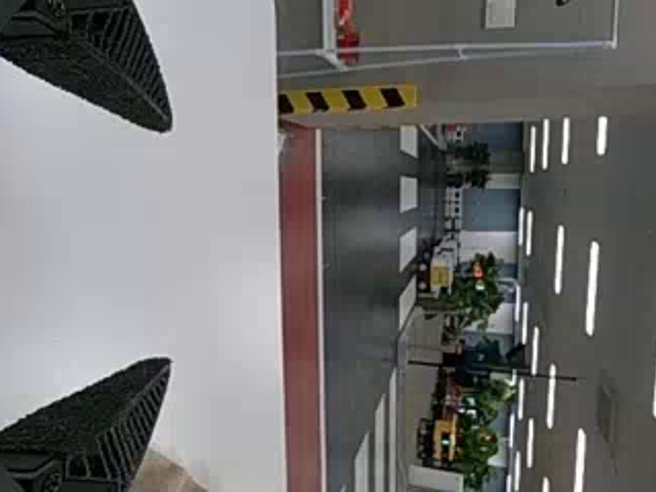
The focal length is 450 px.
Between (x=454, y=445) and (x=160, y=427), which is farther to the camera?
(x=454, y=445)

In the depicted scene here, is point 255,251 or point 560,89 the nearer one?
point 255,251

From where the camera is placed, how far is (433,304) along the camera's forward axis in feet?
28.684

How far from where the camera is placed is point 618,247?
4.891m

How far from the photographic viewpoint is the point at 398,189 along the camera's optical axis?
652.1 centimetres

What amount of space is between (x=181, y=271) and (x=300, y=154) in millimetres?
2486

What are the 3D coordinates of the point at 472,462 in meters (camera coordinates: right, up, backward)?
(3.095, -4.626, -9.315)

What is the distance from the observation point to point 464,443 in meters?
9.595

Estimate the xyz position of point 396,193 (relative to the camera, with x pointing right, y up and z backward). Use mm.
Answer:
(1002, 757, -6399)

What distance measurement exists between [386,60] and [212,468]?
1934 mm

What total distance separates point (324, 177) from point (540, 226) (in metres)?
8.047

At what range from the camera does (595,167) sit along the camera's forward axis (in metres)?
5.930

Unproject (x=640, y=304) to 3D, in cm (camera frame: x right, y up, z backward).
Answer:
(304.9, -57.1, -415.6)

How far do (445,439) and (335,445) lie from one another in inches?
227.41

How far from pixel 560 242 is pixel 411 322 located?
304.5cm

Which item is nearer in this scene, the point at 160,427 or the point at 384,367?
the point at 160,427

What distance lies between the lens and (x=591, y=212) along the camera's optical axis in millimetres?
6003

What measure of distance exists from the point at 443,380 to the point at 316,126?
10.444 m

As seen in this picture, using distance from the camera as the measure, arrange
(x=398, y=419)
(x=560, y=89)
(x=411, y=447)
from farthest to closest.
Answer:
(x=411, y=447), (x=398, y=419), (x=560, y=89)

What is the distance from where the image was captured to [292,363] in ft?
9.199

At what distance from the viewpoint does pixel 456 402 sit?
10858mm

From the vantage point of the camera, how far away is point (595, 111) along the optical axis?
227.9 centimetres

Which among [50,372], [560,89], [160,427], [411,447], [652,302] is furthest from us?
[411,447]
